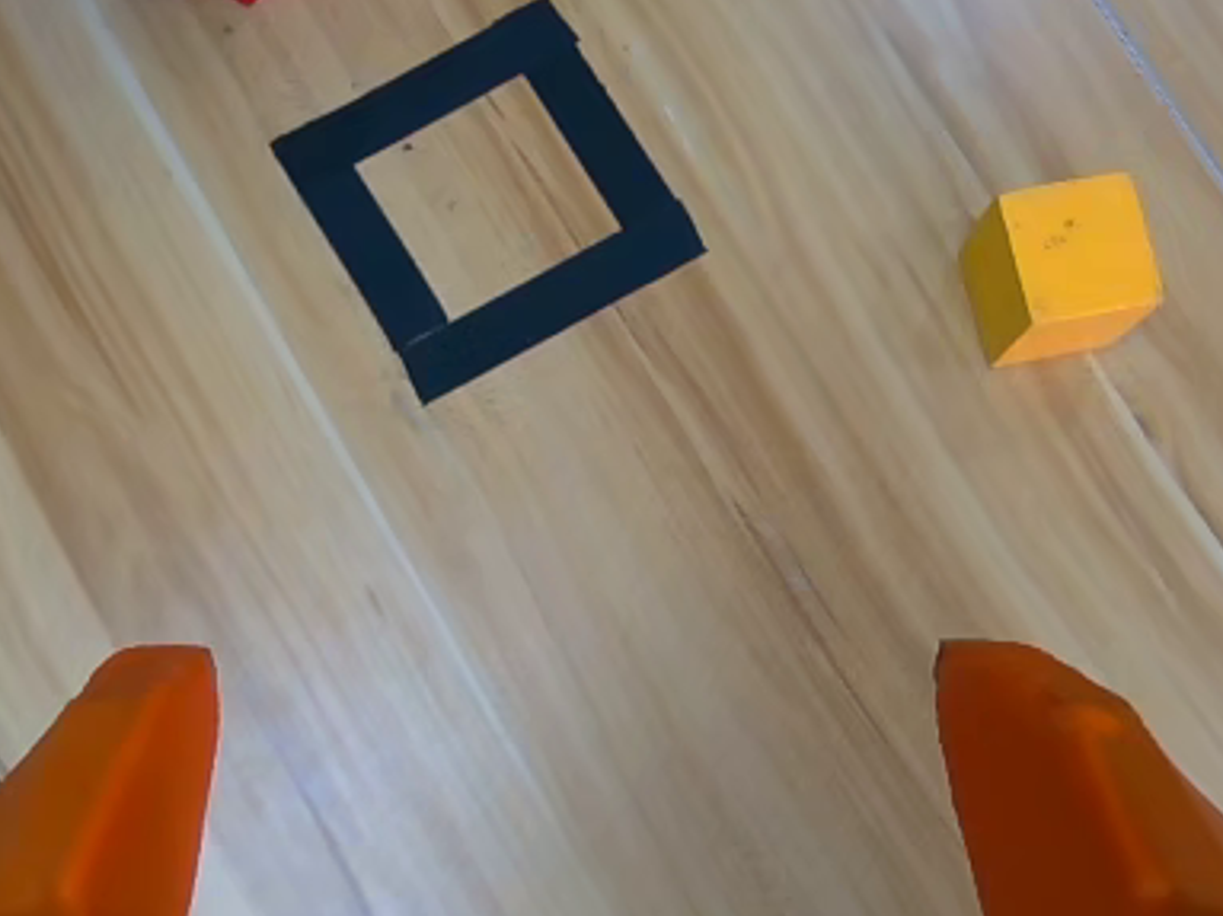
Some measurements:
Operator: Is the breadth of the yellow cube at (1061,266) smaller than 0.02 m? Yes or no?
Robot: No.
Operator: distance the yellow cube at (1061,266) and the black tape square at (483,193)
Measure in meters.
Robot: About 0.176 m.
